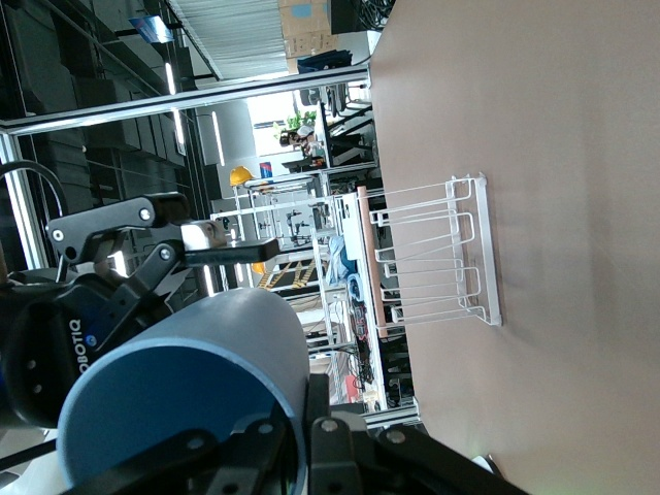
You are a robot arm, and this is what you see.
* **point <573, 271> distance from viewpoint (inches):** 16.5
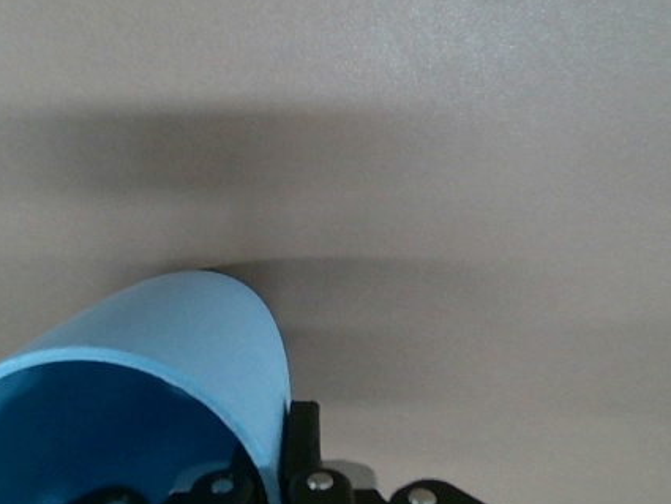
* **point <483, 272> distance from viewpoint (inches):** 8.4
